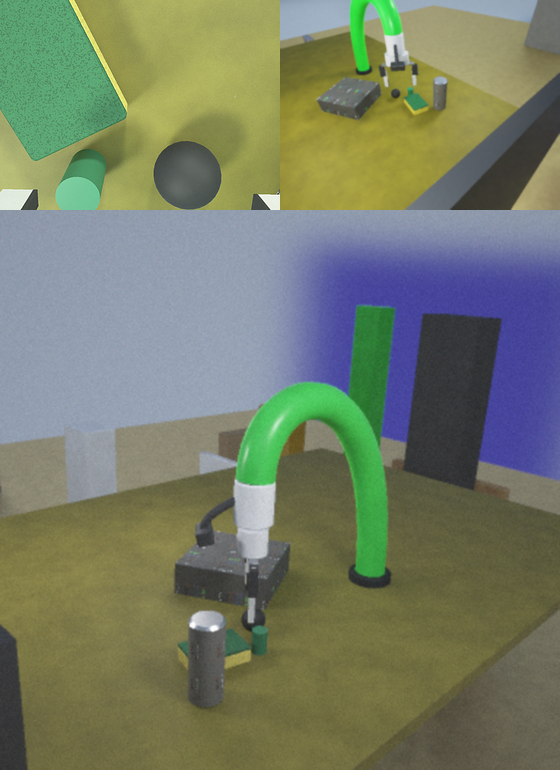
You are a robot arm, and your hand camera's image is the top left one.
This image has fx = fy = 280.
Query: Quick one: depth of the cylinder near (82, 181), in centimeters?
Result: 15.8 cm
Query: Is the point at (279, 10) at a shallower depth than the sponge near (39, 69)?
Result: no
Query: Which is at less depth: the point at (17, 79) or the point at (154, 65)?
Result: the point at (17, 79)
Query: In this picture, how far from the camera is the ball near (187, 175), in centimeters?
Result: 16.0 cm
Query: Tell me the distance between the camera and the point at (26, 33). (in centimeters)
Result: 15.0 cm
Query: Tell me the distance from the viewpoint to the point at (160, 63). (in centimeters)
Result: 18.5 cm
